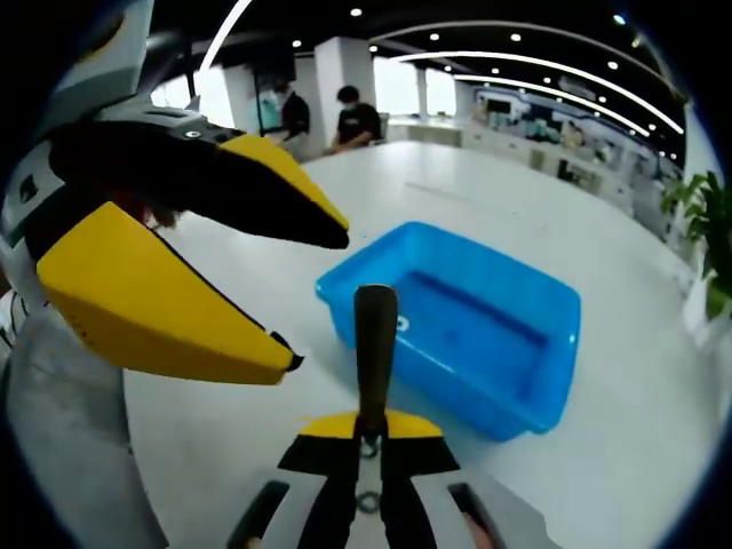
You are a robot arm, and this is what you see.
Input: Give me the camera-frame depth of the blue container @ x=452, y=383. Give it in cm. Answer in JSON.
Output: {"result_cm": 12.0}
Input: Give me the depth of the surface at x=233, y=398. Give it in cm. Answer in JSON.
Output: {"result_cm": 15.4}
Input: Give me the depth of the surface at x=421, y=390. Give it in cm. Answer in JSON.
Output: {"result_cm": 14.9}
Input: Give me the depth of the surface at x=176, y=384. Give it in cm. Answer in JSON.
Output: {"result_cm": 15.8}
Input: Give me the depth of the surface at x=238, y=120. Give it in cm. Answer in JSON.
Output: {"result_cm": 262.7}
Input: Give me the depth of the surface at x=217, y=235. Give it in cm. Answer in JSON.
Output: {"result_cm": 37.3}
